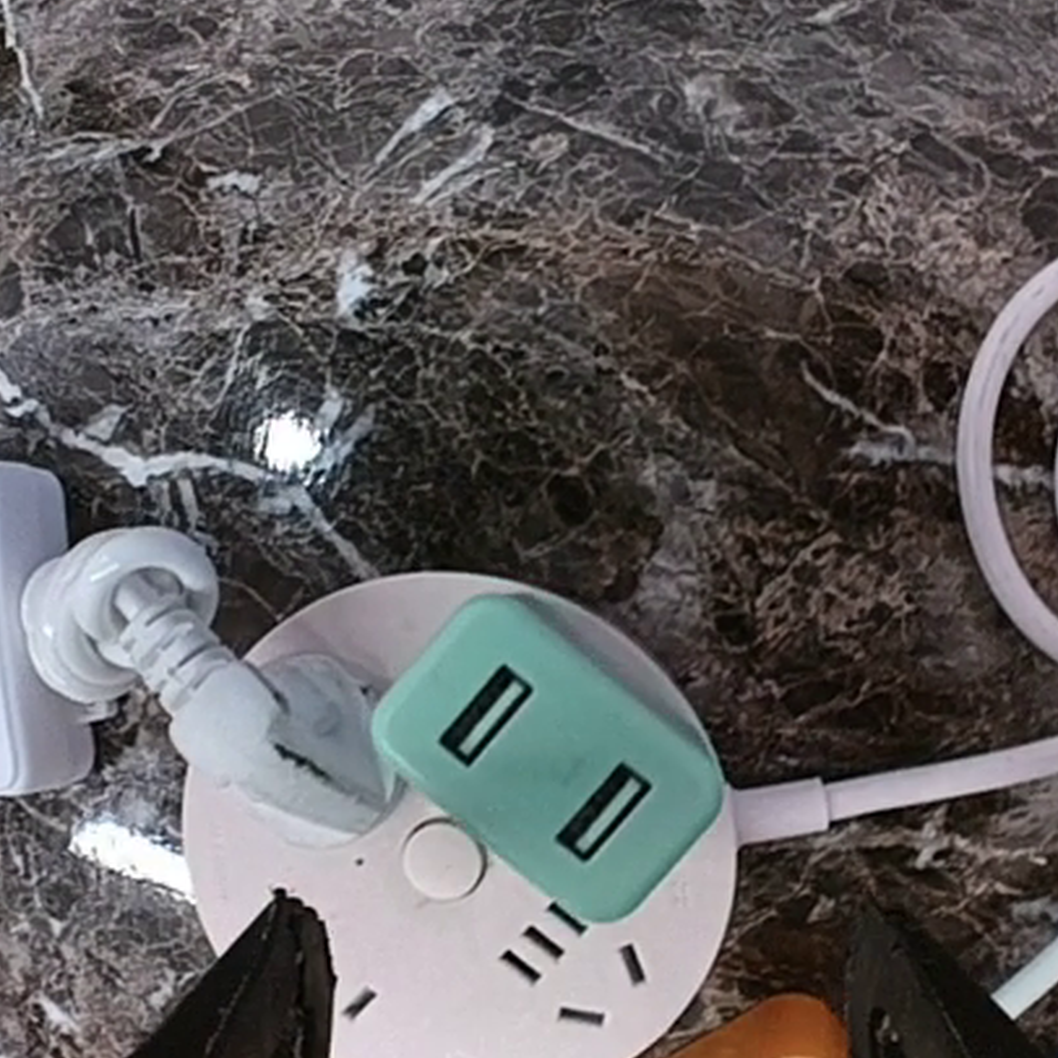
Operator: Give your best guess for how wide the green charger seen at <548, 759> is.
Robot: ~2.6 centimeters
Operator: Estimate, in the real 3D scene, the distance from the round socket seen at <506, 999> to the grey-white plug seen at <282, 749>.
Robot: ~6.1 centimeters
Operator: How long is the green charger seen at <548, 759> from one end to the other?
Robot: ~3.9 centimeters
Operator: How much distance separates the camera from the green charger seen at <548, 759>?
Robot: ~10.1 centimeters
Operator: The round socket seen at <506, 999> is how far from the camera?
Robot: ~13.9 centimeters
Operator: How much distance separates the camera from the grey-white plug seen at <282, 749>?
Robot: ~12.4 centimeters
